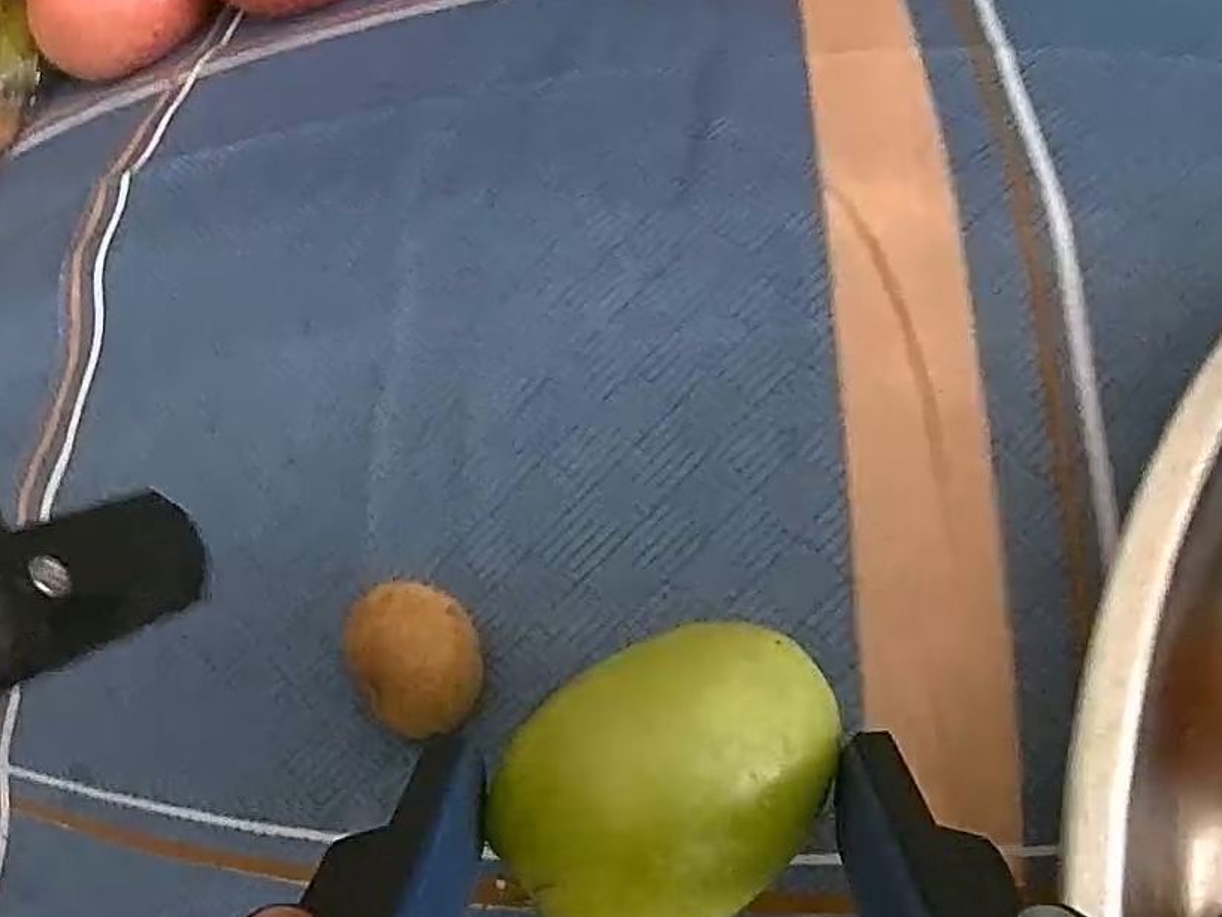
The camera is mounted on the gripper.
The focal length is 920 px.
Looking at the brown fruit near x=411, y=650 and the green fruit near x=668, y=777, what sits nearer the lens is the green fruit.
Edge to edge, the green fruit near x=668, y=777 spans 4.7 centimetres.
